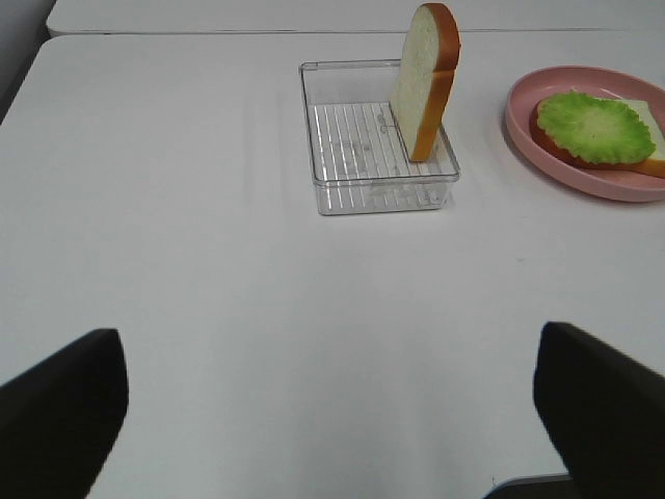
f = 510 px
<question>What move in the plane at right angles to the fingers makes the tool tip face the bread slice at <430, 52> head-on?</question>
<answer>Needs 0.096 m right and 0.055 m up to point at the bread slice at <430, 52>.</answer>
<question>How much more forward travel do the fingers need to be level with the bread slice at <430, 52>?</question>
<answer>That'd be 0.385 m.</answer>
